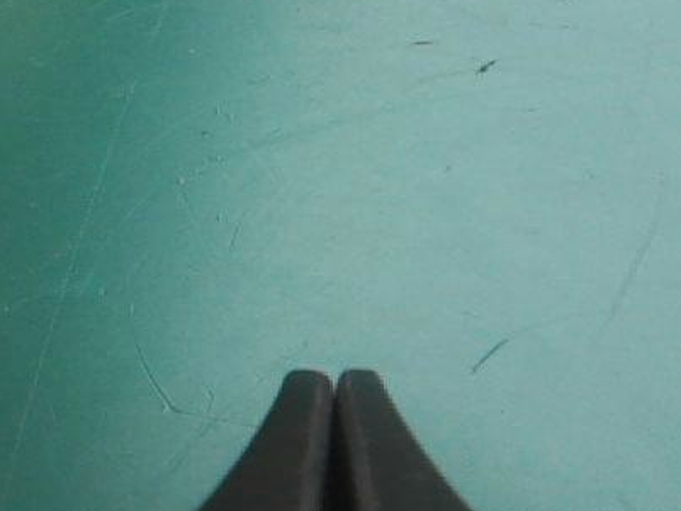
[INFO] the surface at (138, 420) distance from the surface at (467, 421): 79 millimeters
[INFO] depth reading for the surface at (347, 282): 211 millimeters
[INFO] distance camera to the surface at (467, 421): 203 millimeters
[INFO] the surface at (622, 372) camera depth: 206 millimeters
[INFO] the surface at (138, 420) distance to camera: 203 millimeters
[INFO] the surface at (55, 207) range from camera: 216 millimeters
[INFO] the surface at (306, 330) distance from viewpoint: 208 millimeters
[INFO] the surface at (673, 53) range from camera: 228 millimeters
